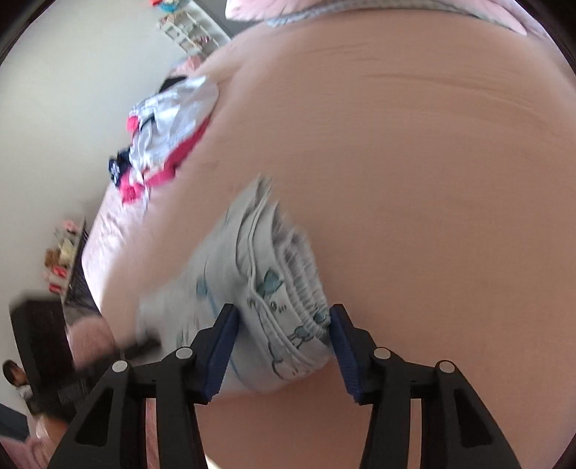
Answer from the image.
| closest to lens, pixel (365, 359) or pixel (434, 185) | pixel (365, 359) |
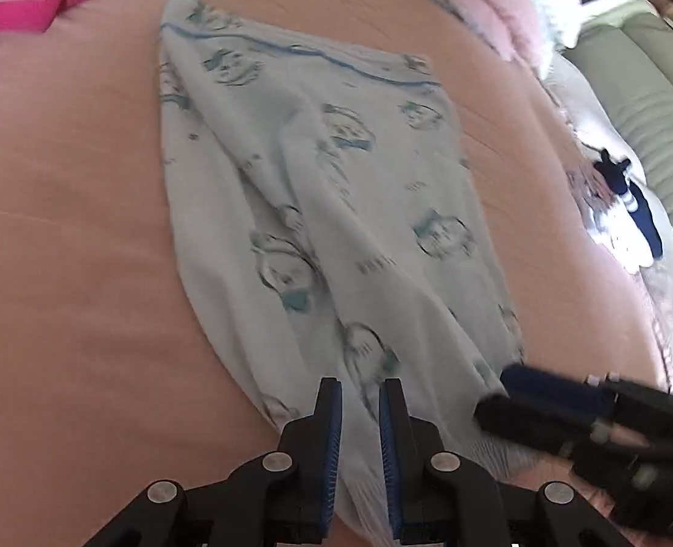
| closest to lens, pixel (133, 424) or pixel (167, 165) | pixel (133, 424) |
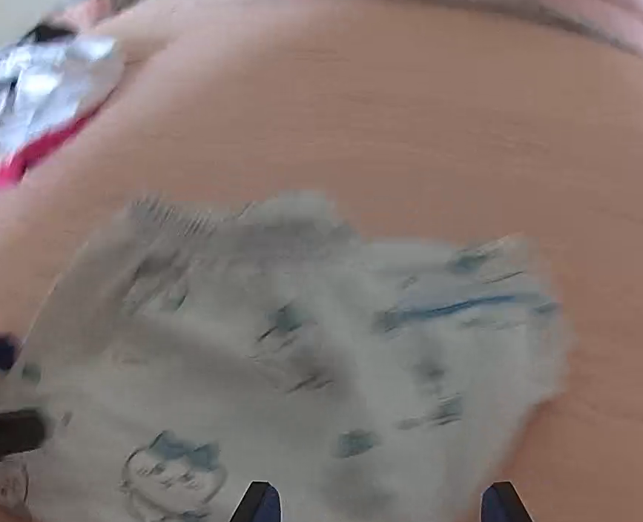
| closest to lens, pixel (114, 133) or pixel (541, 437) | pixel (541, 437) |
